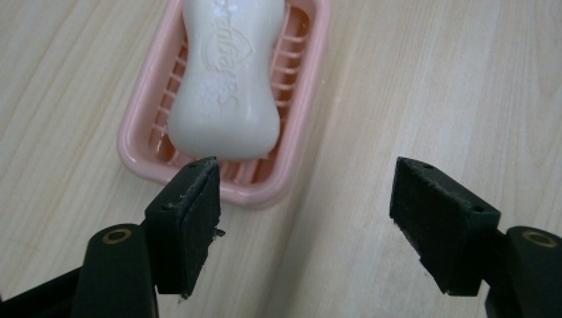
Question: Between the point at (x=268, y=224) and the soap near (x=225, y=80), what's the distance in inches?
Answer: 3.1

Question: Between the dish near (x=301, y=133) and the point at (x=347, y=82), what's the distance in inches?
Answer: 2.3

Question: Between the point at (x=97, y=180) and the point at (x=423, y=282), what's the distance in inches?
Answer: 7.4

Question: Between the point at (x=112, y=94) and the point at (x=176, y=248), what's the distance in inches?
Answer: 5.7

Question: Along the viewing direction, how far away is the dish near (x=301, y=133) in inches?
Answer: 5.3

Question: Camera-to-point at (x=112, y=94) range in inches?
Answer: 6.8

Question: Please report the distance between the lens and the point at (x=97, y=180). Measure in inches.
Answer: 6.5

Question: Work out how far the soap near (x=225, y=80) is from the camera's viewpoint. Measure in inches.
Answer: 4.8

